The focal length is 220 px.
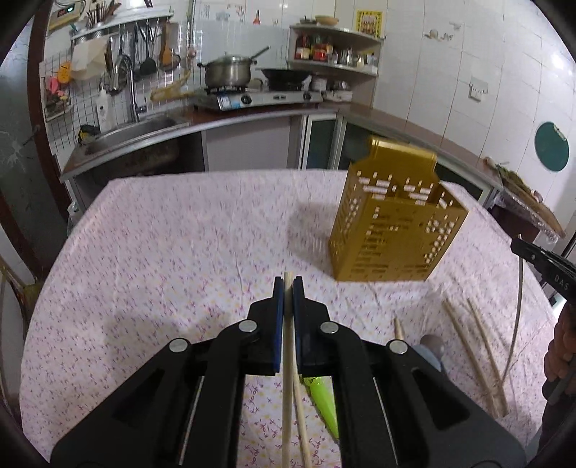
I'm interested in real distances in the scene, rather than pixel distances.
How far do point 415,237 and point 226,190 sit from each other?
32.7cm

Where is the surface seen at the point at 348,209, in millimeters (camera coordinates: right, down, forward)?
(70, -25, 251)

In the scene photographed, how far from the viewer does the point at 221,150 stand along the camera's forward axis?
0.948 meters

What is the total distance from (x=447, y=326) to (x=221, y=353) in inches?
11.87

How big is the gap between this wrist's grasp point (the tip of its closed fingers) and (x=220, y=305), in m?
0.136

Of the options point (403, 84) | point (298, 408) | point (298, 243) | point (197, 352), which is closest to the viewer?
point (197, 352)

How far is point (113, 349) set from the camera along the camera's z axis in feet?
0.538

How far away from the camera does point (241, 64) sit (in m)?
0.860

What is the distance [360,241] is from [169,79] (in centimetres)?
136.9

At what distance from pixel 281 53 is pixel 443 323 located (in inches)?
74.02

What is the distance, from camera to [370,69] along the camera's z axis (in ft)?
4.369

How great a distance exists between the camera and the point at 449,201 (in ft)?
0.795

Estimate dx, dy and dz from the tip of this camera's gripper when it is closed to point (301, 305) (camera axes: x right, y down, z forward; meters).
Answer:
(0.006, -0.001, -0.035)

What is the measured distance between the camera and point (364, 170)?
25.6 centimetres

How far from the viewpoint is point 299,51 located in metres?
1.327

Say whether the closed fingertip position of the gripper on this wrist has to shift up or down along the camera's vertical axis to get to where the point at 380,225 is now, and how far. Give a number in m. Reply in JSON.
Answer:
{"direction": "up", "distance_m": 0.040}

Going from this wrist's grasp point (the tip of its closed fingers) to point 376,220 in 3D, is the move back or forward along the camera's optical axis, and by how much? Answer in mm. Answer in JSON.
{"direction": "forward", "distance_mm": 83}

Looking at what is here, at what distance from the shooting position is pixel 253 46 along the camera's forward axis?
1152mm

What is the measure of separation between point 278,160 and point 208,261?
1105 mm

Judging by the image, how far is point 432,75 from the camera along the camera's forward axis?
1.067 meters

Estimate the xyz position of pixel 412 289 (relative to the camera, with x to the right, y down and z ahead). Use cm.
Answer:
(17.5, 8.2, 27.0)

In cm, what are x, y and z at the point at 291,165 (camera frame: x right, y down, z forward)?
(1.9, -40.6, 135.5)

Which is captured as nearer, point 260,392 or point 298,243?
point 260,392

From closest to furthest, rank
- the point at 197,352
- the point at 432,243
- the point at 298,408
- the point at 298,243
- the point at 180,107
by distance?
the point at 197,352 → the point at 298,408 → the point at 432,243 → the point at 298,243 → the point at 180,107

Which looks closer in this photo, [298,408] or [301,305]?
[301,305]

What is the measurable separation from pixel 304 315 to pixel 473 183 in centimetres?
121.7

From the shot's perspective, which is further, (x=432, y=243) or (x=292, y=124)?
(x=292, y=124)
